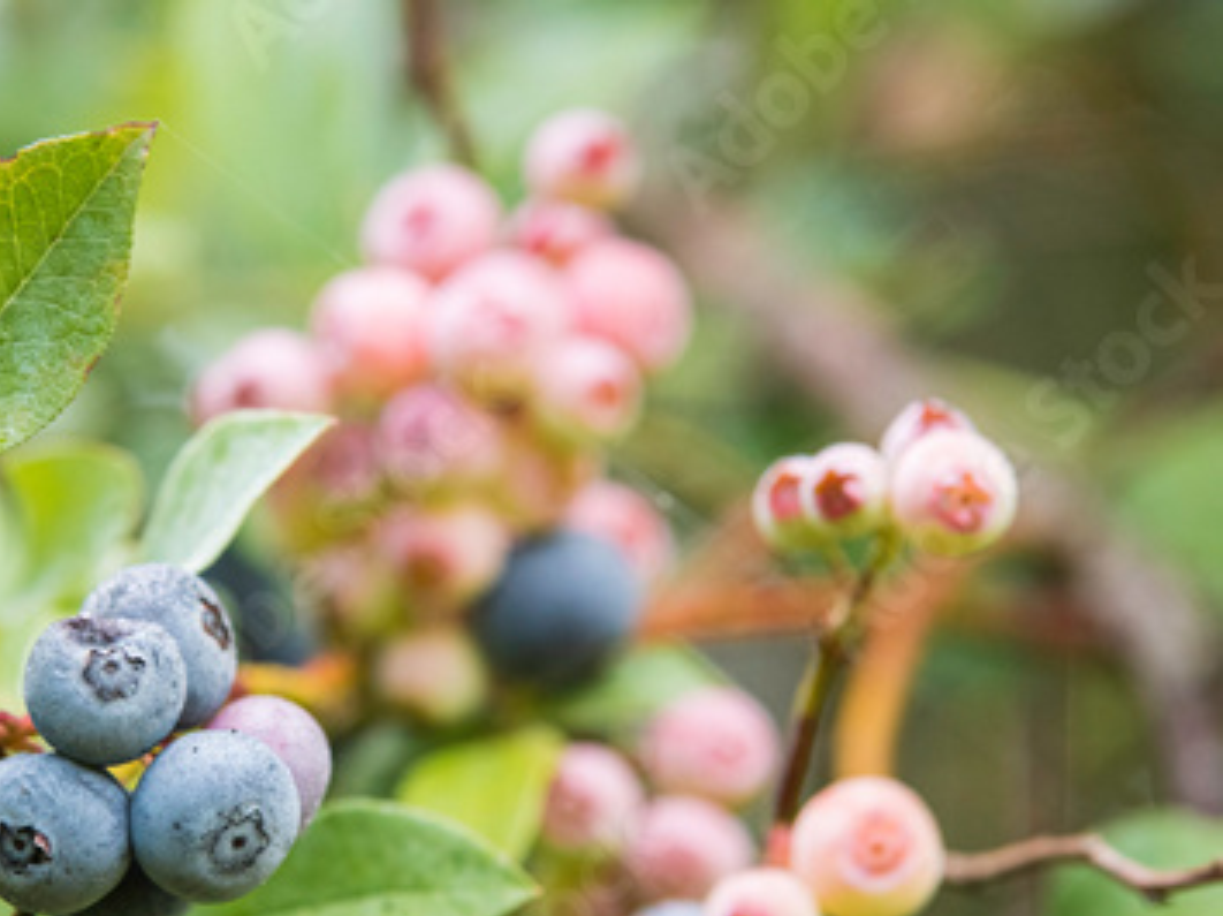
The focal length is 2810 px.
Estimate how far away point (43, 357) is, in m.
0.211
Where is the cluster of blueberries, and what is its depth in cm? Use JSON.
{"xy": [95, 731], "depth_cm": 20.4}
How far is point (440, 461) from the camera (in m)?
0.294
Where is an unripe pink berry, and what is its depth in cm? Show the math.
Position in the image: (868, 852)
Edge pixels: (806, 807), (934, 893)
Span in the image = sqrt((934 - 806)^2 + (893 - 807)^2) = 154 px
Physical span: about 1.3 cm
Depth = focal length * physical span / span in the image = 2810 * 1.3 / 154 = 23.7 cm
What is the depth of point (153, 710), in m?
0.205
